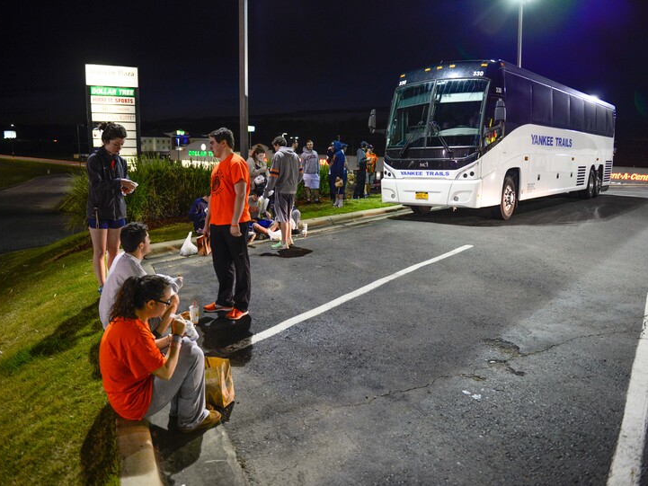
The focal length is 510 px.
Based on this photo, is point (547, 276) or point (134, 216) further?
point (134, 216)

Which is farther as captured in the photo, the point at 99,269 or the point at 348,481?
the point at 99,269

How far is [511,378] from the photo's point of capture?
4151 mm

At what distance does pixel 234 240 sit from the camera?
5247 millimetres

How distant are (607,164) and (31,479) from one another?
21.7 meters

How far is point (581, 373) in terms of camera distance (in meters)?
4.26

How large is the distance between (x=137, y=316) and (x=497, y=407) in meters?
2.58

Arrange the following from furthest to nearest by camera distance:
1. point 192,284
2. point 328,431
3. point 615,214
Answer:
point 615,214 > point 192,284 > point 328,431

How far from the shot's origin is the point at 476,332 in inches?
203

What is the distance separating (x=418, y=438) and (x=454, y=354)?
148 centimetres

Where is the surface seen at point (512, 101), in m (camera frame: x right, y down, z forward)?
(4.53, -3.39, 12.31)

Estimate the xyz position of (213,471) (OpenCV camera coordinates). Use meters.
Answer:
(-0.64, 1.33, 2.92)

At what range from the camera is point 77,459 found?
310 cm

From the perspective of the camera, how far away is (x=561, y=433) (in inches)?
132

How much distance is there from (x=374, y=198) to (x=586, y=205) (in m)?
6.72

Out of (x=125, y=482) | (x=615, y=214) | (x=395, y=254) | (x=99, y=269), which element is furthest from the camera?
(x=615, y=214)

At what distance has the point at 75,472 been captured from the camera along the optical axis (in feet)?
9.83

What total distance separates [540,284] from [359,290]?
2485 mm

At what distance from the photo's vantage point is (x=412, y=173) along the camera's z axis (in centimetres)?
1232

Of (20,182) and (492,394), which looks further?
(20,182)

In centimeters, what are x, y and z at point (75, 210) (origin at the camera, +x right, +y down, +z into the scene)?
(-574, -75, 1153)

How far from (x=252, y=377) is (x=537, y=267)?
539 cm

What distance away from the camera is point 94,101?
50.0 ft
